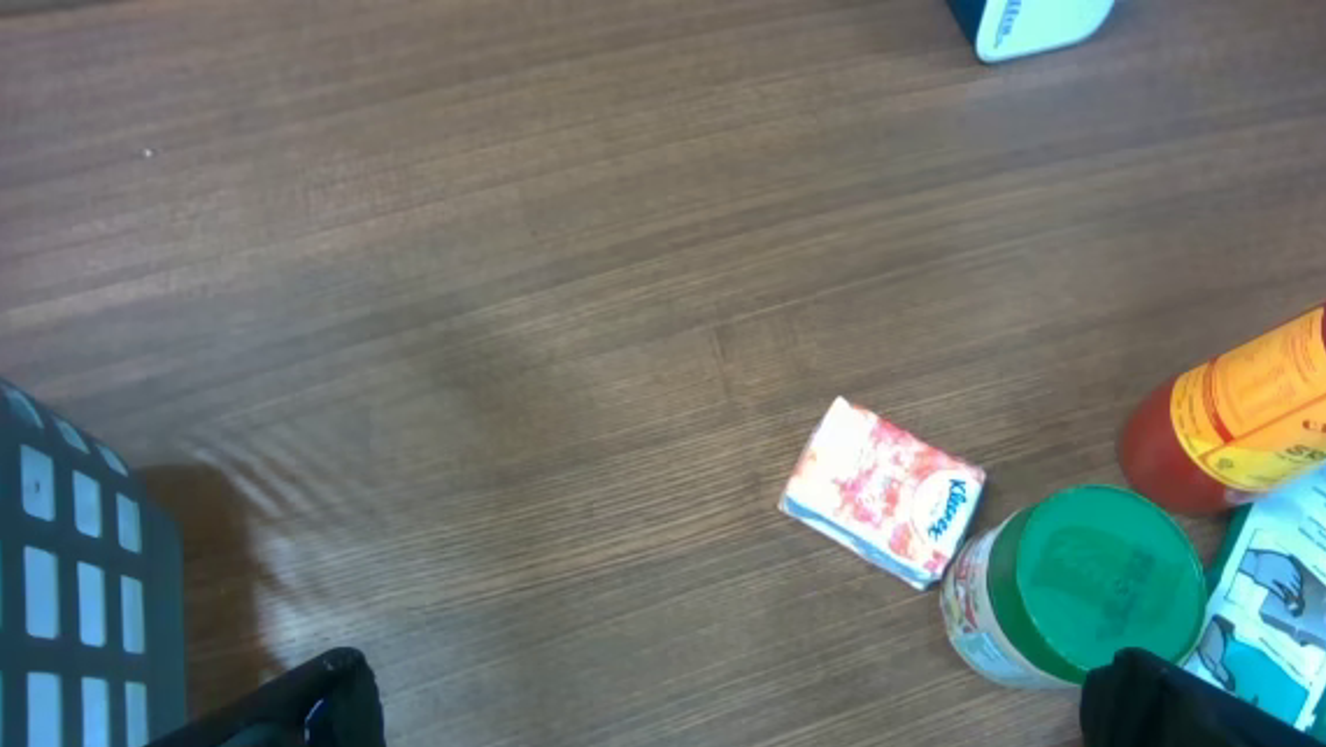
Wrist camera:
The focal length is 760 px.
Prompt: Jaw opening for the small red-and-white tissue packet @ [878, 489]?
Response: roughly 74 millimetres

